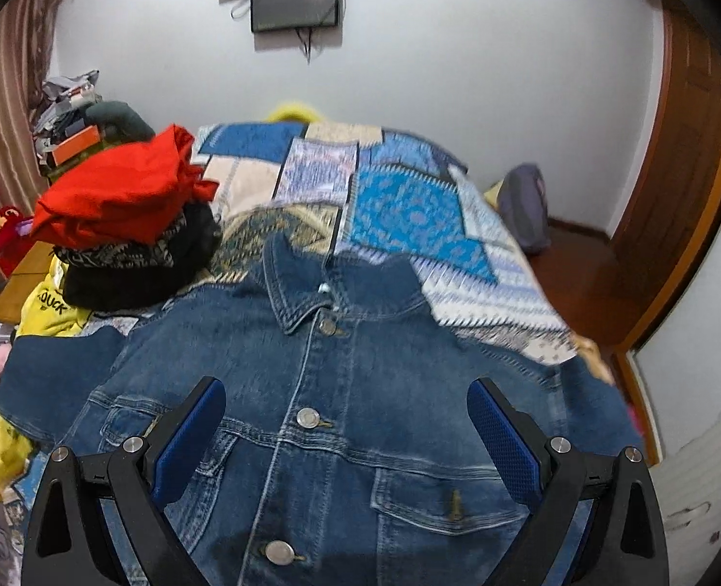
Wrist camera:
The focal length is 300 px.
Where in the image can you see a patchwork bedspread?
(402, 197)
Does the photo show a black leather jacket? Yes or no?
No
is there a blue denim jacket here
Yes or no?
Yes
